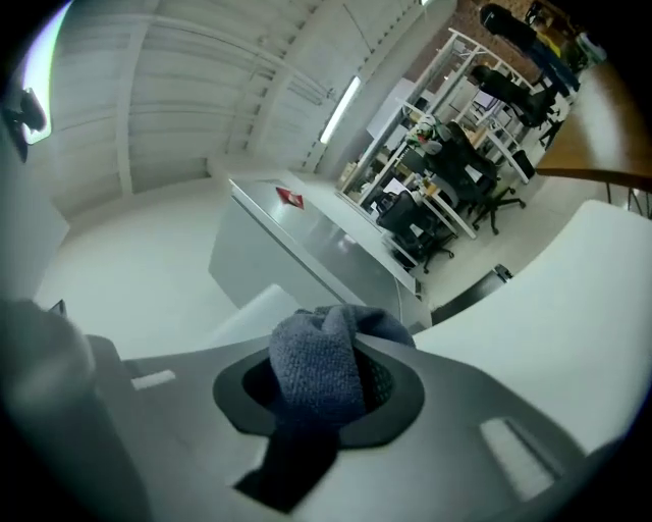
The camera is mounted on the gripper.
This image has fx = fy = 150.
The picture puts the spot at column 226, row 237 at a depth of 59.9 centimeters.
Seen from the camera, the cloth at column 318, row 368 lies at a depth of 6.2 centimeters.
From the camera's viewpoint, the closer of the spot at column 356, row 186 and the spot at column 427, row 239 is the spot at column 427, row 239.
The range from the camera to the spot at column 307, row 149 is 256.7 centimeters.
In this image, the depth of the spot at column 202, row 288 is roughly 77.2 centimeters.
